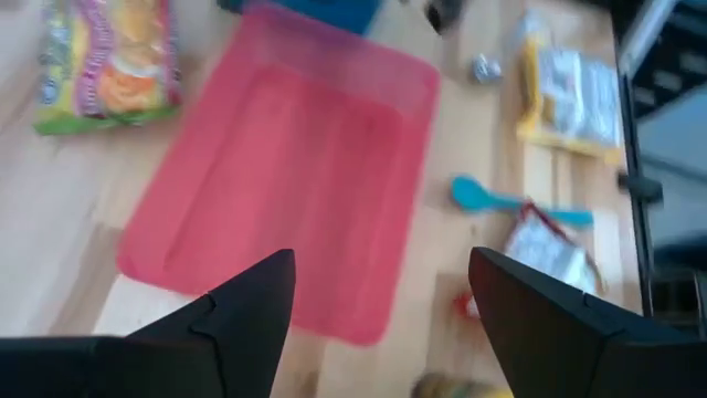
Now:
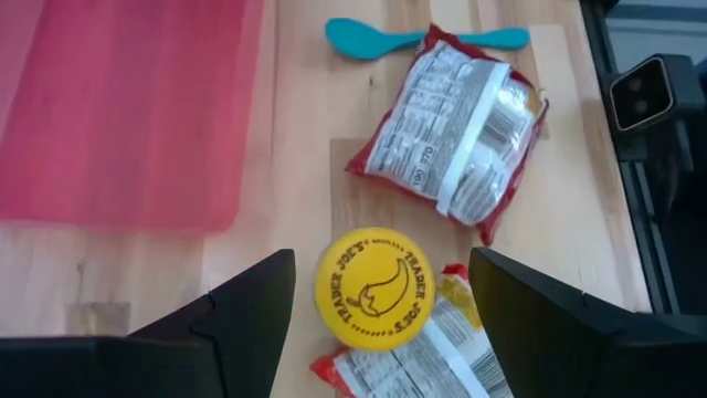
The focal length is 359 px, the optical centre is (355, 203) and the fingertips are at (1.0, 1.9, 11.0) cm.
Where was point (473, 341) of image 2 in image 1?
out of view
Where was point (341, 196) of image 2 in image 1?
[439, 322]
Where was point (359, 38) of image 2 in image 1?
[474, 195]
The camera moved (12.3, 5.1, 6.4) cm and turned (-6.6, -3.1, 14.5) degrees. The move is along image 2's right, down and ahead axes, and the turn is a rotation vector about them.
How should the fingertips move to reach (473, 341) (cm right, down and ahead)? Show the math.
In image 1: out of view, so can't triangulate
Estimated depth ~ 20.2 cm
Right of the camera = (x - centre x) * depth / focal length = (473 - 355) * 20.2 / 359 = 6.6 cm
Down from the camera = (y - centre y) * depth / focal length = (341 - 203) * 20.2 / 359 = 7.8 cm
Offset = (right, down, depth) - fingertips = (6.6, 7.8, 20.2) - (1.0, 1.9, 11.0) = (5.6, 5.9, 9.2) cm
Would the fingertips close on that exact spot? no
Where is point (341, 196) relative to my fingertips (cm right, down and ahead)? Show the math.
In image 1: (439, 322)
Lens distortion: small
With the camera's turn undone = (439, 322) rotated by (6.6, 3.1, -14.5) degrees = (479, 253)
Shift in x = 479 - 341 = 138 px
Pixels from centre = 479 - 355 = 124 px
Depth = (focal length * move right - pixels from centre * move ahead) / shift = (359 * 12.3 - 124 * 6.4) / 138 = (4415.7 - 793.6) / 138 = 3622.1 / 138 = 26.2 cm
Right of the camera = (x - centre x) * depth / focal length = (341 - 355) * 26.2 / 359 = -1.0 cm
Down from the camera = (y - centre y) * depth / focal length = (196 - 203) * 26.2 / 359 = -0.5 cm
Offset = (right, down, depth) - fingertips = (-1.0, -0.5, 26.2) - (1.0, 1.9, 11.0) = (-2.0, -2.4, 15.2) cm
Would the fingertips close on that exact spot? no
